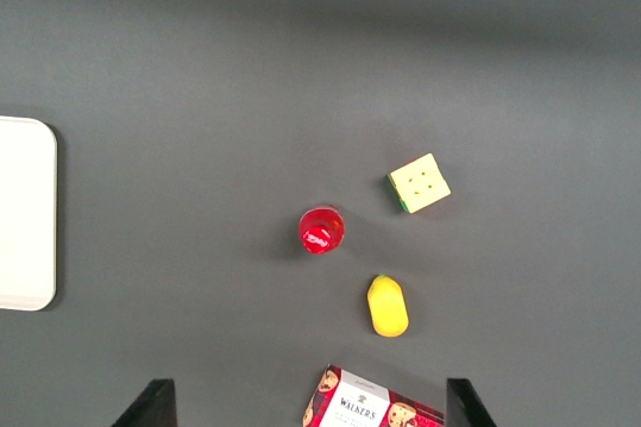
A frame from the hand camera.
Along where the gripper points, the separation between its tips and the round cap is 12.6 inches.
